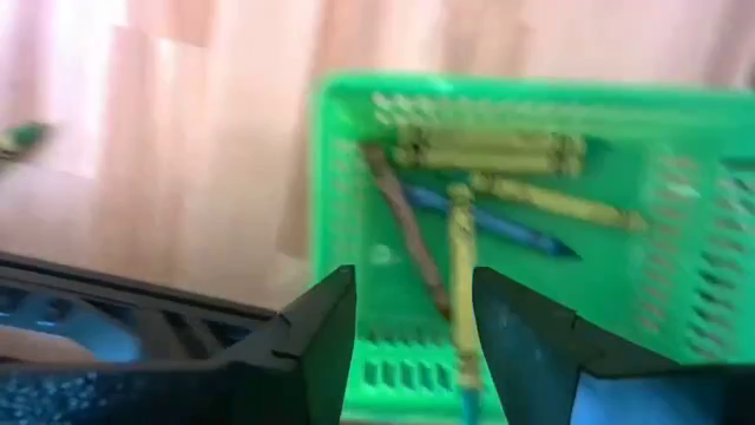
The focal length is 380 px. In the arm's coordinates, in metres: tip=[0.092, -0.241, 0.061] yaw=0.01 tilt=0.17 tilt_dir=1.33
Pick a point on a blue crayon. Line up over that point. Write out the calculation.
Blue crayon: at (422, 198)
Spot straight below the gripper: (399, 236)
Gap right in the image ≈ 0.010 m
Gap up in the image ≈ 0.016 m
Image right, in the arm's axes = (cos(yaw), sin(yaw)) = (cos(0.01), sin(0.01)) = (1.000, 0.010)
Image up, in the arm's axes = (-sin(yaw), cos(yaw)) = (-0.010, 1.000)
Move = gap right × image right + gap up × image up = 0.010 × (1.000, 0.010) + 0.016 × (-0.010, 1.000) = (0.010, 0.016) m
Goal = tip + move = (0.092, -0.241) + (0.010, 0.016) = (0.102, -0.225) m
Length of the move = √(0.010² + 0.016²) = 0.019 m
Lined up to begin with (within 0.02 m)? 0.019 < 0.02, so yes
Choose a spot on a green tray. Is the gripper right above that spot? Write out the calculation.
Green tray: at (658, 282)
Spot straight below the gripper: (399, 236)
Gap right in the image ≈ 0.113 m
Gap up in the image ≈ -0.021 m
Image right, in the arm's axes = (cos(yaw), sin(yaw)) = (cos(0.01), sin(0.01)) = (1.000, 0.010)
Image up, in the arm's axes = (-sin(yaw), cos(yaw)) = (-0.010, 1.000)
Move = gap right × image right + gap up × image up = 0.113 × (1.000, 0.010) + (-0.021) × (-0.010, 1.000) = (0.113, -0.020) m
Goal = tip + move = (0.092, -0.241) + (0.113, -0.020) = (0.205, -0.261) m
Length of the move = √(0.113² + (-0.020)²) = 0.115 m
Lined up (within 0.02 m)? 0.115 ≥ 0.02, so no
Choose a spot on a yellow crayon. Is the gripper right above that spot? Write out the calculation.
Yellow crayon: at (588, 210)
Spot straight below the gripper: (399, 236)
Gap right in the image ≈ 0.081 m
Gap up in the image ≈ 0.010 m
Image right, in the arm's axes = (cos(yaw), sin(yaw)) = (cos(0.01), sin(0.01)) = (1.000, 0.010)
Image up, in the arm's axes = (-sin(yaw), cos(yaw)) = (-0.010, 1.000)
Move = gap right × image right + gap up × image up = 0.081 × (1.000, 0.010) + 0.010 × (-0.010, 1.000) = (0.081, 0.011) m
Goal = tip + move = (0.092, -0.241) + (0.081, 0.011) = (0.173, -0.230) m
Length of the move = √(0.081² + 0.011²) = 0.082 m
Lined up (within 0.02 m)? 0.082 ≥ 0.02, so no
